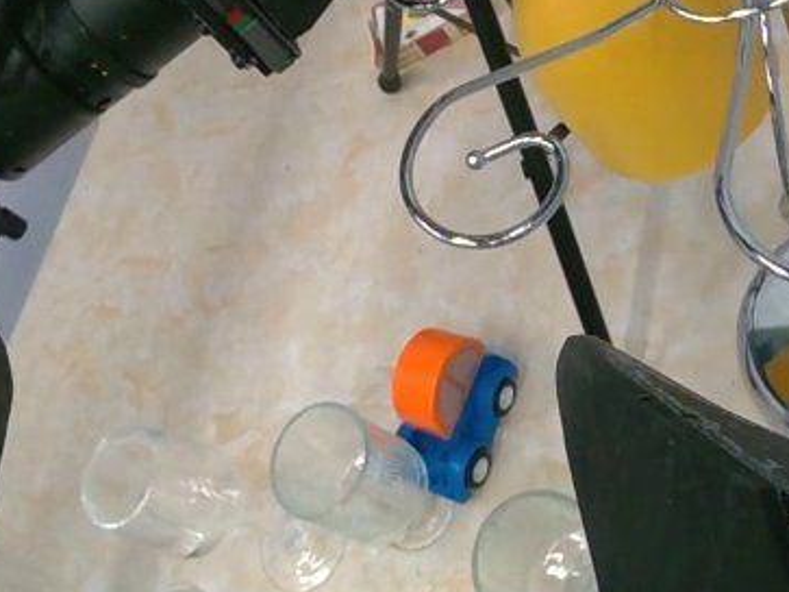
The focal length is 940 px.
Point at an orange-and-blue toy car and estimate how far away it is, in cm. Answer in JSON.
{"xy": [457, 379], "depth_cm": 57.1}
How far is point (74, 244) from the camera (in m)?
0.96
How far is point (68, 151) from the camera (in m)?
1.07
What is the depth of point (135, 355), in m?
0.83
